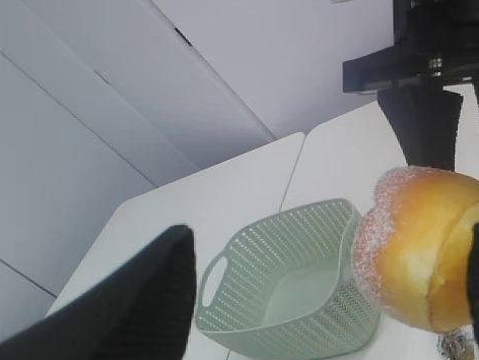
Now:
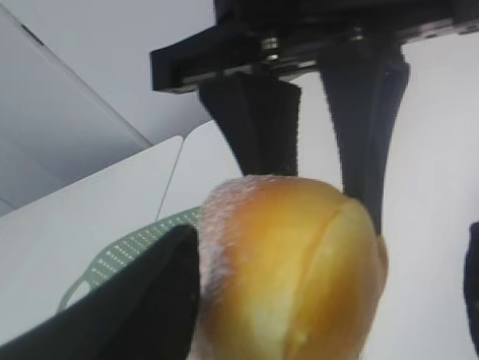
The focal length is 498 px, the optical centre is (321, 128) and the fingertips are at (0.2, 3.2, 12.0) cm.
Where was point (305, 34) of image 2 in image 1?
[467, 55]
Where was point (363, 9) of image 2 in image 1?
out of view
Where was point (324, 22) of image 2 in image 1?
out of view
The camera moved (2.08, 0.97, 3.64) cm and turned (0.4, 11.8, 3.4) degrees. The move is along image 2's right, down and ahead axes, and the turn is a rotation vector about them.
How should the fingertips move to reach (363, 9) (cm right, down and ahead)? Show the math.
Match in image 1: out of view, so can't triangulate
Depth by eye ≈ 18.5 cm
Right of the camera = (x − centre x) × depth / focal length = (363 − 321) × 18.5 / 498 = 1.6 cm
Down from the camera = (y − centre y) × depth / focal length = (9 − 128) × 18.5 / 498 = -4.4 cm
From the fingertips = (right, down, depth) − fingertips = (1.6, -4.4, 18.5) − (0.2, 3.2, 12.0) = (1.4, -7.6, 6.5) cm
Between the fingers? no
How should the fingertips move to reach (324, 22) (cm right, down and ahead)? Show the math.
Match in image 1: out of view, so can't triangulate
Depth by eye ≈ 19.3 cm
Right of the camera = (x − centre x) × depth / focal length = (324 − 321) × 19.3 / 498 = 0.1 cm
Down from the camera = (y − centre y) × depth / focal length = (22 − 128) × 19.3 / 498 = -4.1 cm
From the fingertips = (right, down, depth) − fingertips = (0.1, -4.1, 19.3) − (0.2, 3.2, 12.0) = (-0.1, -7.3, 7.3) cm
Between the fingers? no
